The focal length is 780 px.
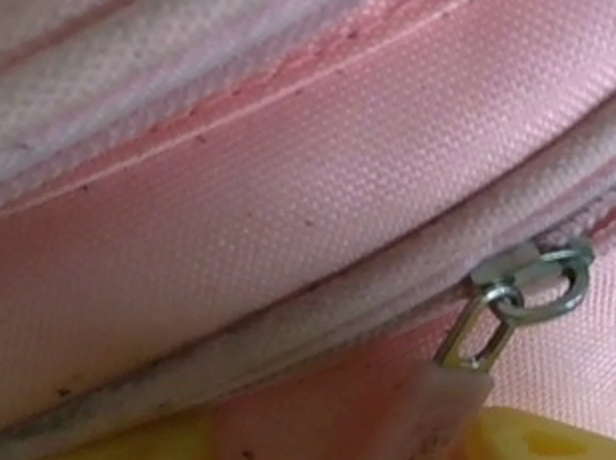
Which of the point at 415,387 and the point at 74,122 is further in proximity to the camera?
the point at 415,387

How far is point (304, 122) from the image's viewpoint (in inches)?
2.65

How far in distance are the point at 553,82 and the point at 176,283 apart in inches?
1.53

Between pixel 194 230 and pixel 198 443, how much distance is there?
2.9cm

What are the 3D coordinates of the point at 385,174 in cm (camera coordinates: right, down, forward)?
(0.7, -0.5, 6.9)

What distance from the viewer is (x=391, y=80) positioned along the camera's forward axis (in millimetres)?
68

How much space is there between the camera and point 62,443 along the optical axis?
0.250ft

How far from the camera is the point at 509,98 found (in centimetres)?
7.0

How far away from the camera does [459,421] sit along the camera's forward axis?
8.1 centimetres

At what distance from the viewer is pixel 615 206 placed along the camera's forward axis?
78 millimetres

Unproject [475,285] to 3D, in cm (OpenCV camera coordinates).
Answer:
(1.6, 0.5, 7.4)

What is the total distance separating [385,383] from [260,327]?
16mm

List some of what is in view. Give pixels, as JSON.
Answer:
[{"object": "small metal ring", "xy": [537, 271]}]

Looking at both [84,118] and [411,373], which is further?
[411,373]

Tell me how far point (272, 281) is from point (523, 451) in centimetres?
3.1

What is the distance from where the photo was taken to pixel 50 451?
3.01 inches

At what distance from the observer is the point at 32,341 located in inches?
2.80
